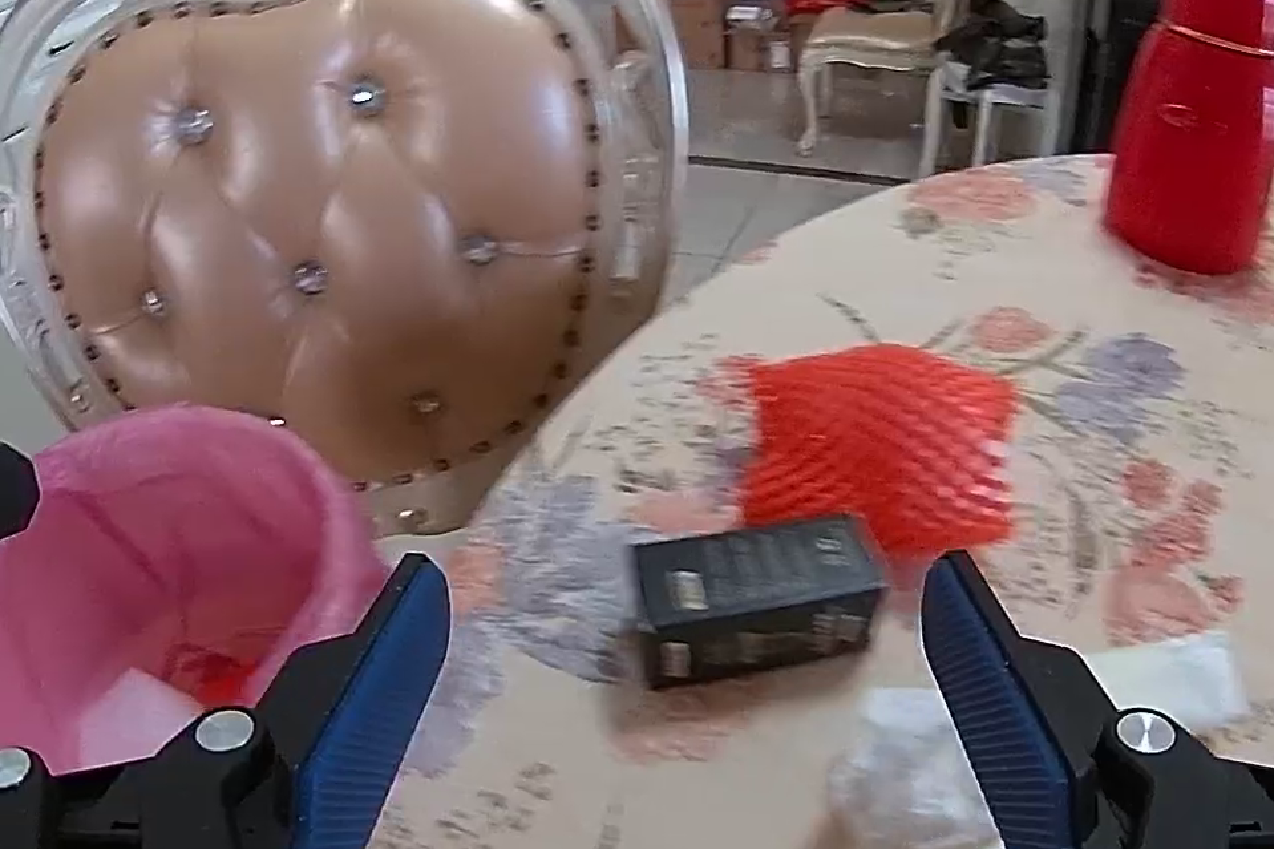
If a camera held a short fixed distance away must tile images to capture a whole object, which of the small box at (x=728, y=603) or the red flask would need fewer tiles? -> the small box
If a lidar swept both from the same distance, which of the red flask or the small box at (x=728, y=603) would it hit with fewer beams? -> the small box
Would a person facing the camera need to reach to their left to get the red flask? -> yes
